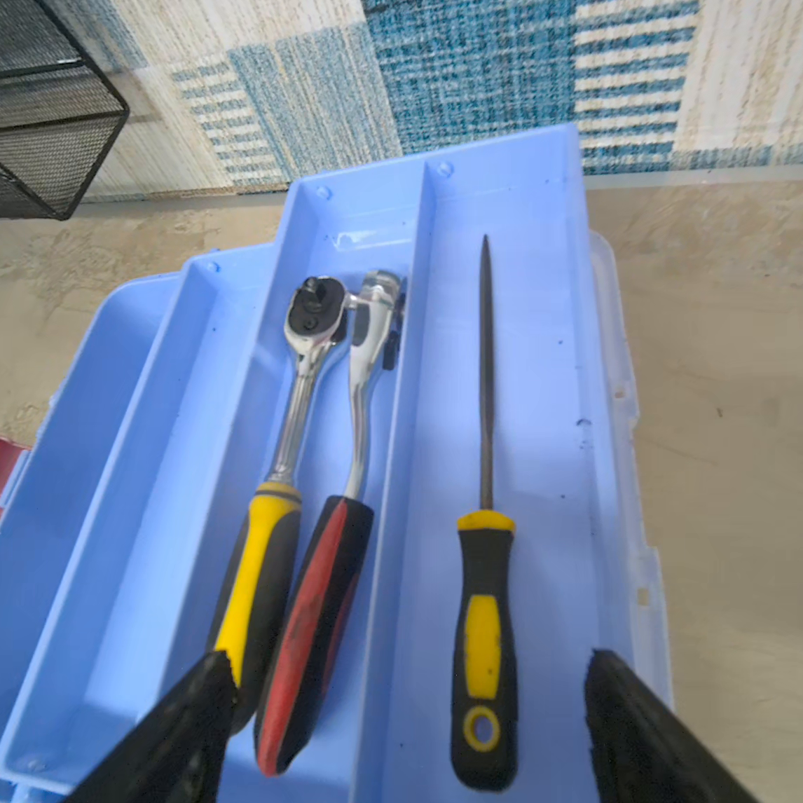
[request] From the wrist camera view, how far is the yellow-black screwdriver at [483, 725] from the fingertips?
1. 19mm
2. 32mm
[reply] 2
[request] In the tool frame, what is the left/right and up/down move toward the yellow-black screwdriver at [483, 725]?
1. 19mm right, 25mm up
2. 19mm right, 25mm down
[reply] 2
